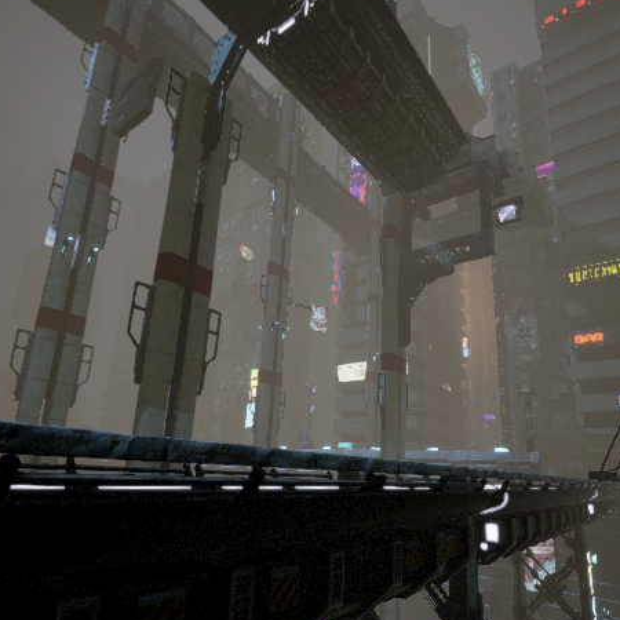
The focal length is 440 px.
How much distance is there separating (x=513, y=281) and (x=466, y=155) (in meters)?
26.7

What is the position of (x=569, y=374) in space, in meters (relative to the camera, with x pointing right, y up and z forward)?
(25.59, -6.45, 42.61)

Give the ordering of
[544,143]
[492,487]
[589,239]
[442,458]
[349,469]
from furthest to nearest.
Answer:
[544,143]
[589,239]
[442,458]
[492,487]
[349,469]

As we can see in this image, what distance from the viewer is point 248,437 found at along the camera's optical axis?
69795 mm

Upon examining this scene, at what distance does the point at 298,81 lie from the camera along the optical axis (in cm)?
1992

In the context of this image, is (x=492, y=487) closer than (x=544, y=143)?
Yes

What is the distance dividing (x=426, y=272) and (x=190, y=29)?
2641cm

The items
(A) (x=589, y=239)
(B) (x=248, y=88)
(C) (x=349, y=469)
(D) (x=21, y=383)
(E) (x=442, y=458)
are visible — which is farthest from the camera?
(A) (x=589, y=239)

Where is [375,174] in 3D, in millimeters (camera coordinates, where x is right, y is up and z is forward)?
(3910, 7932, 27145)

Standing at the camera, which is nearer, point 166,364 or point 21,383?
point 166,364

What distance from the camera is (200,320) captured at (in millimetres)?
16432

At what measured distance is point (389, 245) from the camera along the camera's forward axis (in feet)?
97.3

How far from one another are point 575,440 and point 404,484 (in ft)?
142

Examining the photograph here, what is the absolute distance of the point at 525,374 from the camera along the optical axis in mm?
43689

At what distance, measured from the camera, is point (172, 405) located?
14.9 meters

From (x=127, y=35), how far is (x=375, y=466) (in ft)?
111

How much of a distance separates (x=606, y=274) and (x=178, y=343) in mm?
40880

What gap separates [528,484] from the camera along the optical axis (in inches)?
406

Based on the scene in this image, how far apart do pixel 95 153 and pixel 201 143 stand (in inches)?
450

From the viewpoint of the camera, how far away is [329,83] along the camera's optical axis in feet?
65.1

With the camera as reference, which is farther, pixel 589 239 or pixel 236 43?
pixel 589 239

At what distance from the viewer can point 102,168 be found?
26.3m

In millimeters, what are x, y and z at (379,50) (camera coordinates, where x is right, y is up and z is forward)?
(2939, 10791, 19690)
